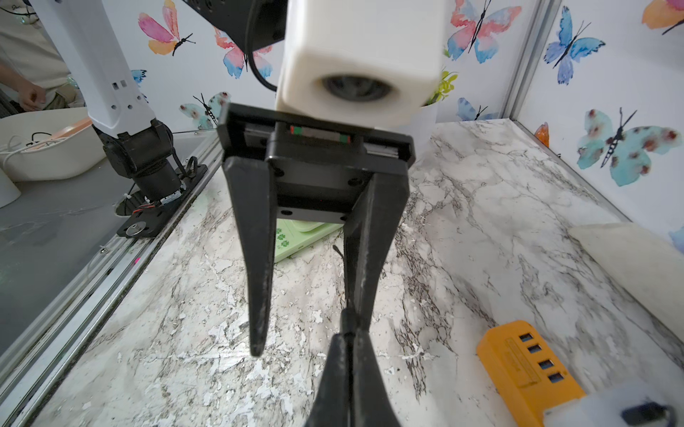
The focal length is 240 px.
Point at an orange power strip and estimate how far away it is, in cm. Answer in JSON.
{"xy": [535, 384], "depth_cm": 19.6}
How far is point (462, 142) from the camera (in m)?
0.531
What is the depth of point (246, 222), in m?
0.091
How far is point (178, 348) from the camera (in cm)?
27.2
